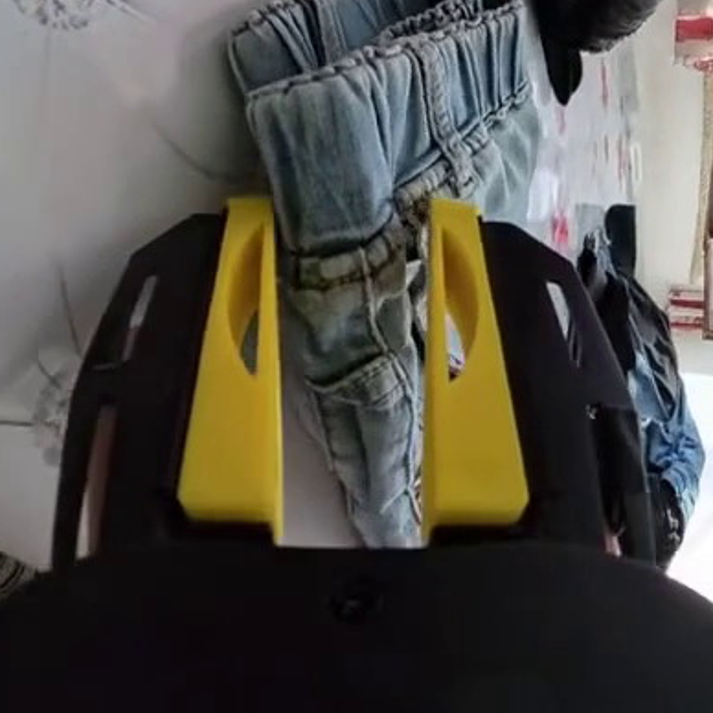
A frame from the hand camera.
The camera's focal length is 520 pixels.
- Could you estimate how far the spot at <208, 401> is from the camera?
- 0.08 m
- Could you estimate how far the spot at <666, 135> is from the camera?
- 1.67 m
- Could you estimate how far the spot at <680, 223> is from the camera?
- 2.01 m
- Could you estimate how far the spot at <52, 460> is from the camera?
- 0.12 m
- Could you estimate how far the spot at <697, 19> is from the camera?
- 1.20 m
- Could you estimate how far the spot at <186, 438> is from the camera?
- 0.08 m
